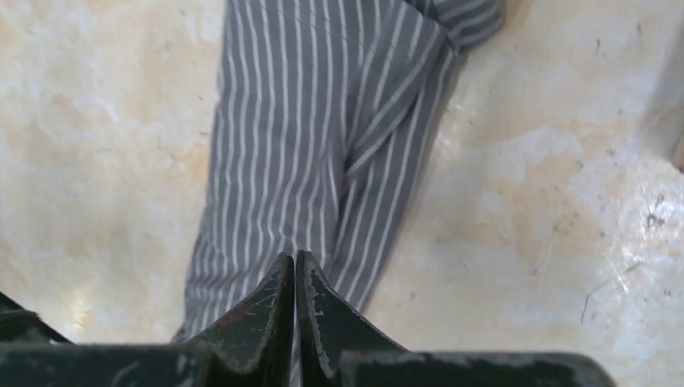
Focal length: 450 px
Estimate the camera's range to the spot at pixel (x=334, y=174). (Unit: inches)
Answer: 7.3 in from the camera.
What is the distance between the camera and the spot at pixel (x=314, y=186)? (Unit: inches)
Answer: Close to 7.6 in.
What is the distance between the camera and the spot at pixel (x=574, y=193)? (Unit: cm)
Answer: Somewhere near 16.9 cm.
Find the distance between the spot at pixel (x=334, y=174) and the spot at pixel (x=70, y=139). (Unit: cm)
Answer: Approximately 19.5 cm.
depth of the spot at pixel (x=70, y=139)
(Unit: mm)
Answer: Somewhere near 274 mm.
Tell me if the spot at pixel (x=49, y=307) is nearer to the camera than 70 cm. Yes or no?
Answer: yes
